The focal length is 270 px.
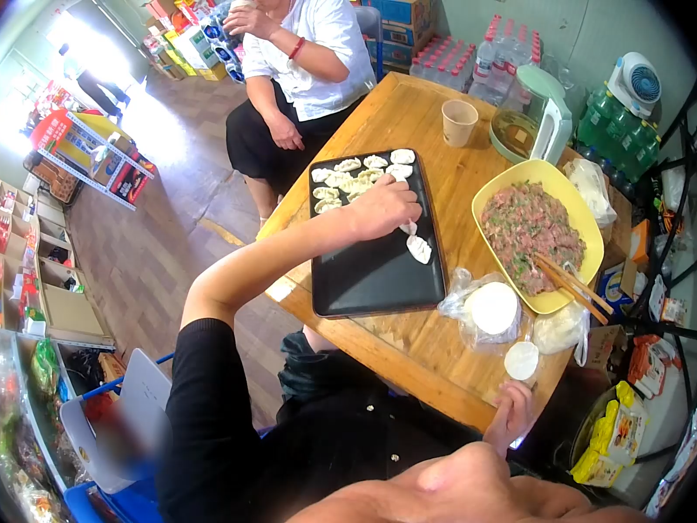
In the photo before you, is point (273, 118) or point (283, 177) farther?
point (283, 177)

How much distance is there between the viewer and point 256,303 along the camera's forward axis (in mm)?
1158

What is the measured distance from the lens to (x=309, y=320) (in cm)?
46.8

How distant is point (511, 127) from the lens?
0.47 m

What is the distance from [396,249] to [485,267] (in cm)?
16.9

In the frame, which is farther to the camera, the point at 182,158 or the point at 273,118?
the point at 182,158

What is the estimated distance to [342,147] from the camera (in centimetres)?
55.7

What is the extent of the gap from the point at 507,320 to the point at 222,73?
2.65 metres

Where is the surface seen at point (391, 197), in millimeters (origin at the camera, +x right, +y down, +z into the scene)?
(64, -95, 389)

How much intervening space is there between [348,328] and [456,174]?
366mm

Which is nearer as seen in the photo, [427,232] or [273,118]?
[427,232]

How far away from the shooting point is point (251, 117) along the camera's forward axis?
0.71 m

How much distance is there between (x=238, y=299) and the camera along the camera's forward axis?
1.077ft

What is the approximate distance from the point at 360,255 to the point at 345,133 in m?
0.30

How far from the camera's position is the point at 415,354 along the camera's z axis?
1.370ft

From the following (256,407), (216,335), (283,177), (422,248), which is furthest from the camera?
(256,407)

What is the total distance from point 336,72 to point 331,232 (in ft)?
1.63

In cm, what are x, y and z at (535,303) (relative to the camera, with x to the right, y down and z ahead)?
(30.2, 6.5, 35.0)

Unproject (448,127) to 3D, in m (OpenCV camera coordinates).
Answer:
(0.204, -0.269, 0.464)

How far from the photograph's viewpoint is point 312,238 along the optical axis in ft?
1.20

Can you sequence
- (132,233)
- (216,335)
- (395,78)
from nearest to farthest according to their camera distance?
(216,335), (395,78), (132,233)

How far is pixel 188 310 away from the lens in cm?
29.1

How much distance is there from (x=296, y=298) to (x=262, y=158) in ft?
1.75
